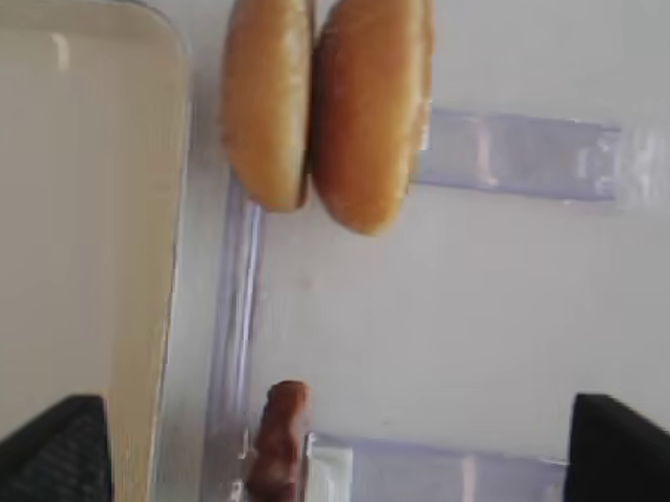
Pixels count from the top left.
### left/right distance from the fingertips to the bun halves @ (321,94)
Use a full sentence.
Seen from the wrist camera, the bun halves @ (321,94) is offset from the fingertips by 5 millimeters to the left.

